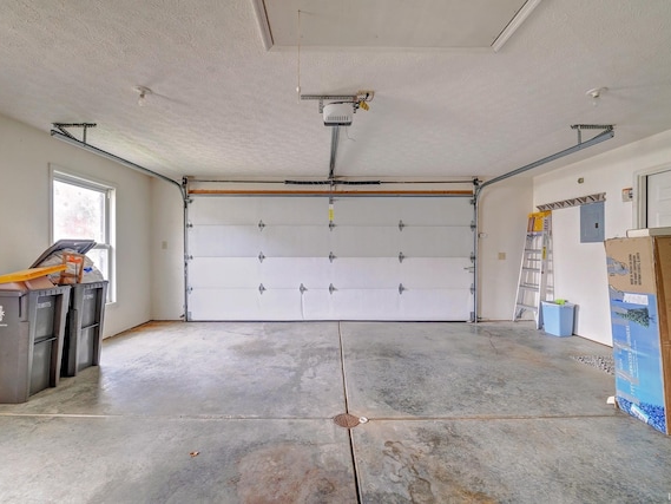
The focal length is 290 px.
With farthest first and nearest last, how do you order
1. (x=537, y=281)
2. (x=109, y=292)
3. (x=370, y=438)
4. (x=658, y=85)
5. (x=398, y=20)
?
(x=537, y=281), (x=109, y=292), (x=658, y=85), (x=370, y=438), (x=398, y=20)

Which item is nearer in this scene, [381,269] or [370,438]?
[370,438]

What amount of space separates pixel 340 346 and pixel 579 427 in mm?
2384

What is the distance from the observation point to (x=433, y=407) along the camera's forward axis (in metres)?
2.39

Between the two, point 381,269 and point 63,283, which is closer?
point 63,283

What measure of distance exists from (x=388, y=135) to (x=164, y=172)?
12.1 ft

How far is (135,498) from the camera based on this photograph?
4.71 ft

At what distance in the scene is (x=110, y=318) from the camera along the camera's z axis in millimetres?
4055

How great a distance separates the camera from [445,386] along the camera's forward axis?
9.13 ft

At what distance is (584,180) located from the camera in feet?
14.2

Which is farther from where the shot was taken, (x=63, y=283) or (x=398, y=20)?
(x=63, y=283)

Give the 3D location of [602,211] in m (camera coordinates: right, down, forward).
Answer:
(3.51, -0.53, 4.09)

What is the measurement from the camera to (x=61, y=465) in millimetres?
1624

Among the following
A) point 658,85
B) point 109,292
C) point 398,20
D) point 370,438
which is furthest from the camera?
point 109,292

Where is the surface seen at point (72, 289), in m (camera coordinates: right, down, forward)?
(-2.55, 0.37, 2.68)

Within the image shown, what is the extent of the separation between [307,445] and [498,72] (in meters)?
2.85

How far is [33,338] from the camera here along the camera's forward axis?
227 centimetres

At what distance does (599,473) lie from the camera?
5.72 feet

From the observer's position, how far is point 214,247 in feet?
16.5

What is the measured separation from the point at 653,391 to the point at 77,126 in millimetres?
5395

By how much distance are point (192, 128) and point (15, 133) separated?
1.70m

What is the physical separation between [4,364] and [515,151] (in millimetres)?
5667

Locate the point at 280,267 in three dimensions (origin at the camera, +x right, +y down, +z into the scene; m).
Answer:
(-0.99, 0.27, 5.11)
